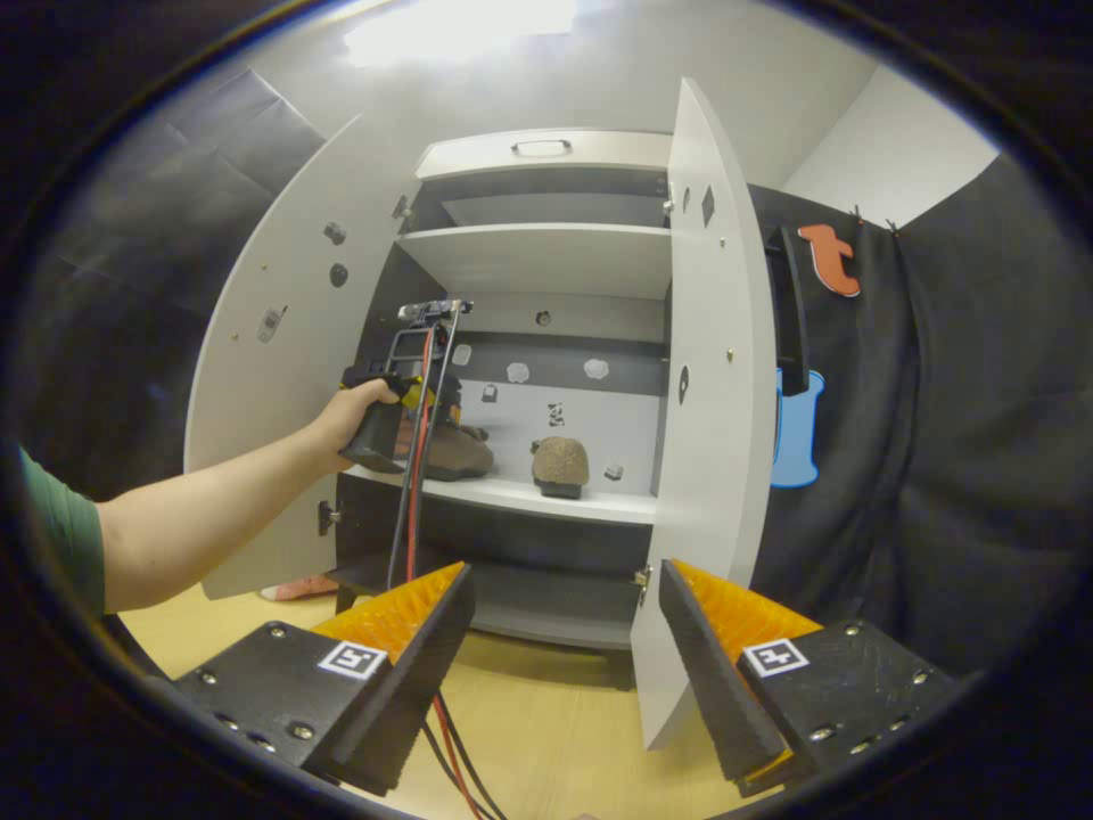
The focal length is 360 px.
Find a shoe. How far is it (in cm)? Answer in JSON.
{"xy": [561, 462], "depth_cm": 47.5}
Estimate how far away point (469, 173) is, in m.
0.527
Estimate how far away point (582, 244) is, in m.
0.543
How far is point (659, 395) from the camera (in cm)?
70.7
